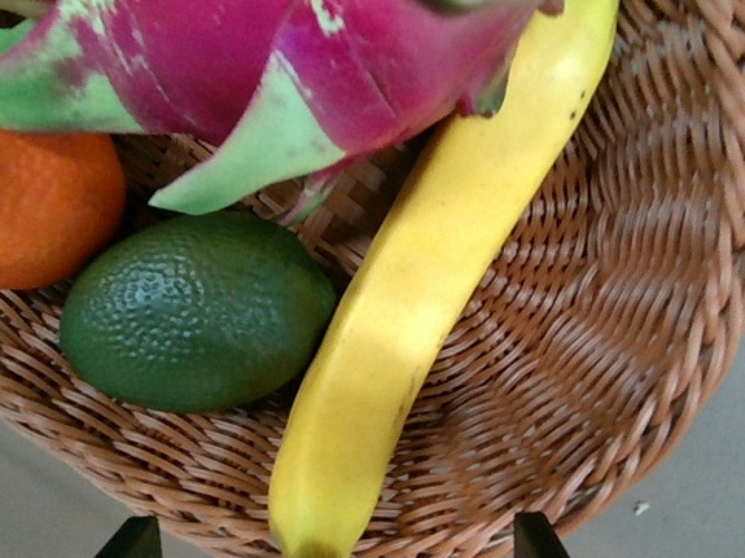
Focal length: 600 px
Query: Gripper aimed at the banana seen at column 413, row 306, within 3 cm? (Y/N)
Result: N
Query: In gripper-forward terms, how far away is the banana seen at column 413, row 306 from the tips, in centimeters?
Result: 2.4 cm
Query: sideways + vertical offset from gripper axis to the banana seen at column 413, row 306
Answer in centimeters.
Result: right: 2.2 cm, then up: 5.8 cm
